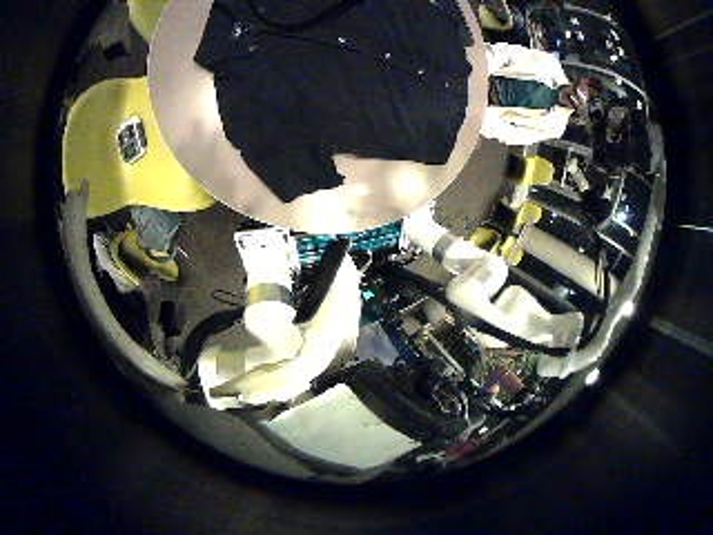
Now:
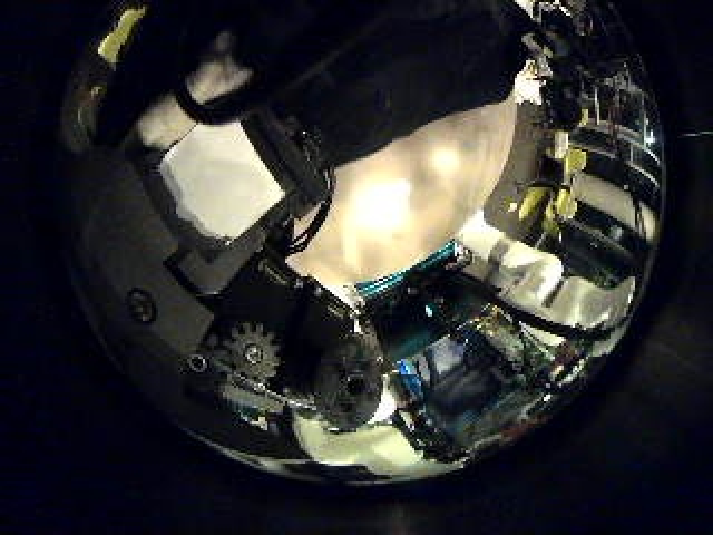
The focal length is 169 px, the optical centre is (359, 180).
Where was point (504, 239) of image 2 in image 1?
[449, 235]
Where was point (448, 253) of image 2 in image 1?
[393, 241]
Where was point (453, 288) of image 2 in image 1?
[393, 279]
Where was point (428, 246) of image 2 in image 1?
[379, 217]
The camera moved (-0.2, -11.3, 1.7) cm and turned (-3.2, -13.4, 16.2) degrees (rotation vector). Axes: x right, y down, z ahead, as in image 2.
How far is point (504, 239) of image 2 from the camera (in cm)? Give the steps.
Match in image 1: (449, 235)
Lens distortion: too large to triangulate
Estimated depth ≈ 33.6 cm
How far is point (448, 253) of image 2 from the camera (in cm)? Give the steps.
Match in image 1: (393, 241)
Lens distortion: too large to triangulate
Estimated depth ≈ 47.2 cm
